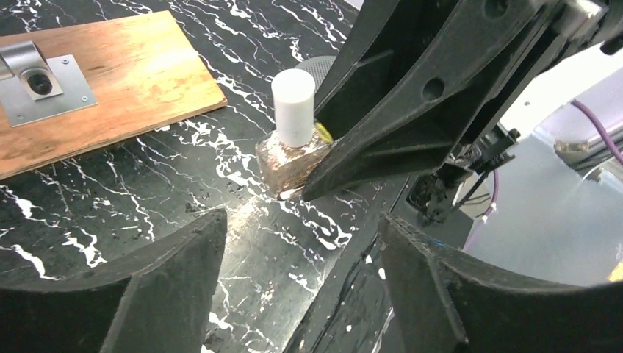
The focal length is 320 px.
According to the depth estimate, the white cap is 4.5 in from the camera.
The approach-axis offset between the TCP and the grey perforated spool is 15.1 in.
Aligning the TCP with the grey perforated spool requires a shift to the right.
